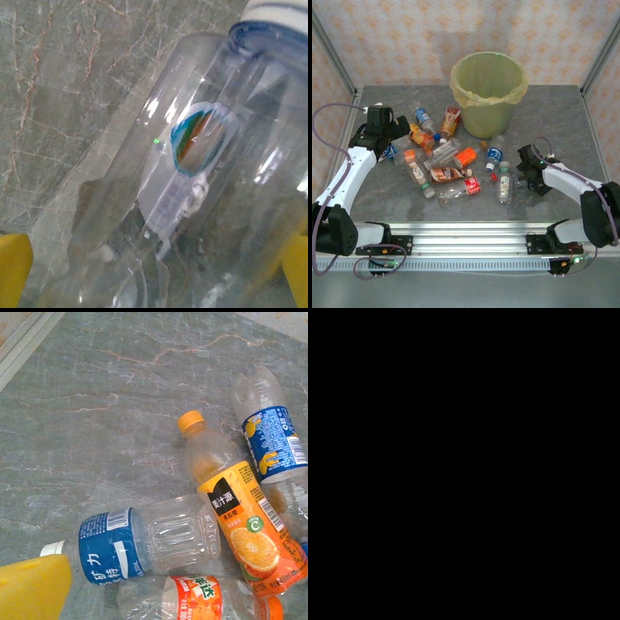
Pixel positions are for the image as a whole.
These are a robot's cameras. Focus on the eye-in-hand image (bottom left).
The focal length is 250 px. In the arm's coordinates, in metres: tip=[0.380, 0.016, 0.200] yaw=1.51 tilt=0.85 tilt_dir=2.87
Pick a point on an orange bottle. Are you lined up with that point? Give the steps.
Orange bottle: at (254, 530)
Going straight down, the gripper lands at: (159, 563)
Offset right in the image ~ 0.087 m
Offset up in the image ~ 0.029 m
Image right, in the arm's axes = (cos(yaw), sin(yaw)) = (cos(1.51), sin(1.51)) = (0.061, 0.998)
Image up, in the arm's axes = (-sin(yaw), cos(yaw)) = (-0.998, 0.061)
Move = offset right * image right + offset up * image up = 0.087 * (0.061, 0.998) + 0.029 * (-0.998, 0.061) = (-0.024, 0.089) m
New position = tip + move = (0.380, 0.016) + (-0.024, 0.089) = (0.356, 0.105) m
Distance to move = sqrt((-0.024)**2 + 0.089**2) = 0.092 m
Lined up (within 0.02 m)? 0.092 >= 0.02, so no
